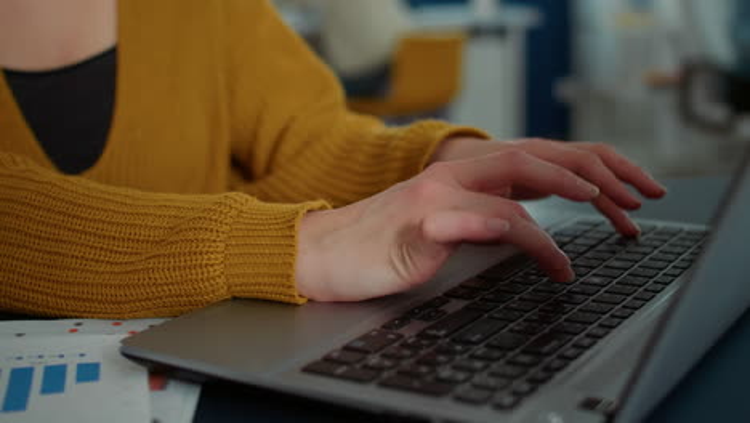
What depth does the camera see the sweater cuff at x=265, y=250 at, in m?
0.936 meters
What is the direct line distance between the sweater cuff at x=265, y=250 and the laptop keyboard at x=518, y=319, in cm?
18.5 centimeters
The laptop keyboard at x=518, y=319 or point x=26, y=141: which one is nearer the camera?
the laptop keyboard at x=518, y=319
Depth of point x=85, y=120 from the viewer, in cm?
122.4 centimeters
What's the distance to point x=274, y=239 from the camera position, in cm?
93.9 centimeters
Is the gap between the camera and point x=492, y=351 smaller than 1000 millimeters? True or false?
true
